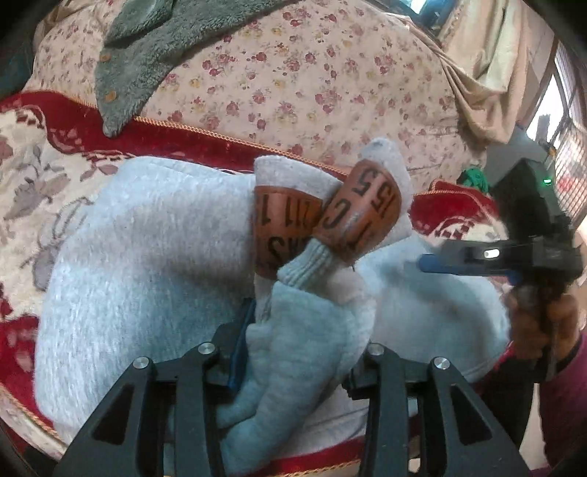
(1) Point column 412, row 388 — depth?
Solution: 0.063 m.
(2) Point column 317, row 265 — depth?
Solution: 0.077 m.
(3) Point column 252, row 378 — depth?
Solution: 0.078 m.
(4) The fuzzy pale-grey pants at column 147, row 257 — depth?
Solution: 0.105 m.
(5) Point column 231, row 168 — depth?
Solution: 0.392 m.
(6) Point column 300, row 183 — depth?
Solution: 0.084 m.
